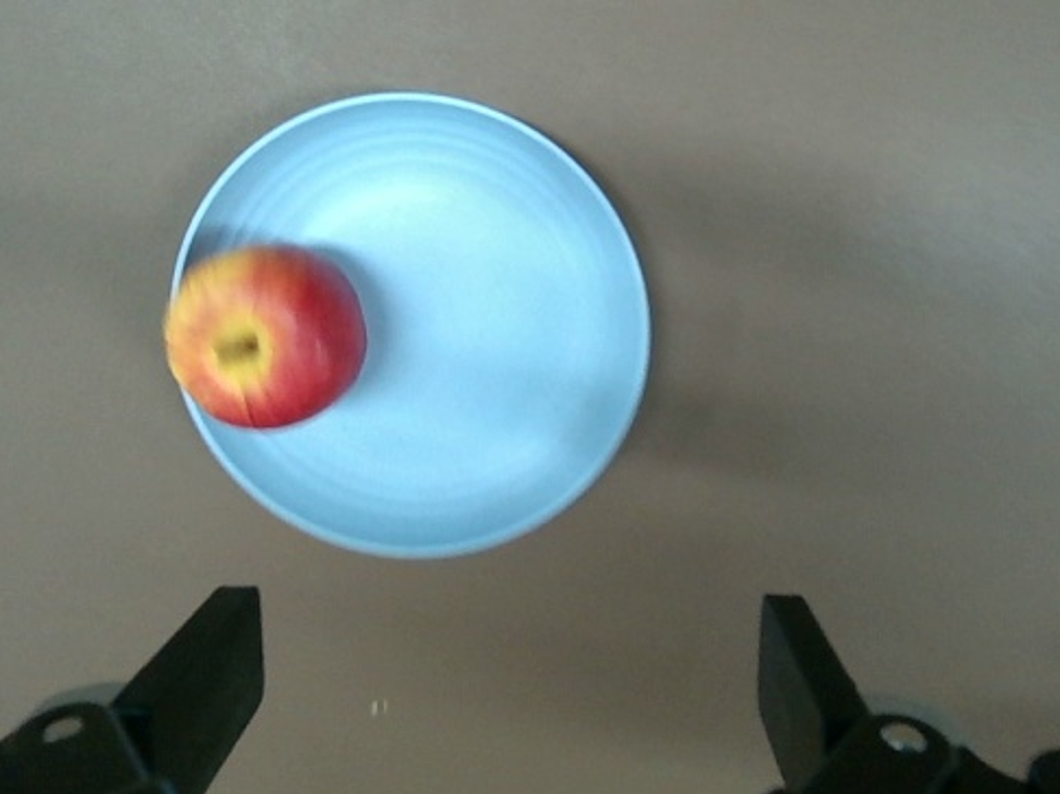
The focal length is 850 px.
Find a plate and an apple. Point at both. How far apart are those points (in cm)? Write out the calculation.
Plate: pixel (494, 356), depth ≈ 37.5 cm
Apple: pixel (265, 337), depth ≈ 32.2 cm
Offset across the image ≈ 8.4 cm
Depth offset = 37.5 − 32.2 = 5.3 cm
Straight-line distance = √(offset across the image² + depth offset²) = √(8.4² + 5.3²) = 9.9 cm
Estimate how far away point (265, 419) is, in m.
0.330
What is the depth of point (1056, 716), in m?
0.438
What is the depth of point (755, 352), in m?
0.385
